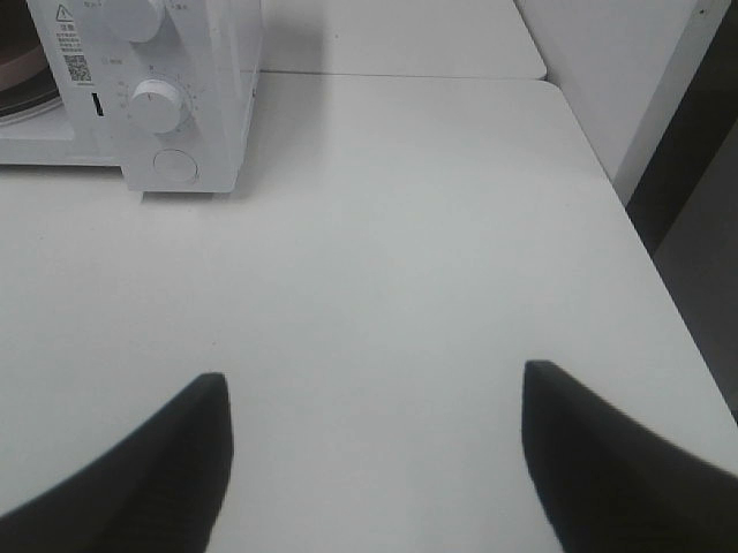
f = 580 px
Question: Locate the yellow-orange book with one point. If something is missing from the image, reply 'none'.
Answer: none

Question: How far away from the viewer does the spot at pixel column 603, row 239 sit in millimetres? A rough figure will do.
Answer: 515 mm.

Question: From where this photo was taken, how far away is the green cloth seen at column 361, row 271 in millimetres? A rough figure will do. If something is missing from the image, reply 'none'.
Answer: none

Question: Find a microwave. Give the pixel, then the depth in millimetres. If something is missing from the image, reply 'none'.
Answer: column 209, row 69, 426 mm

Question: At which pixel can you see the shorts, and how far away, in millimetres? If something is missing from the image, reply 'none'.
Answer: none

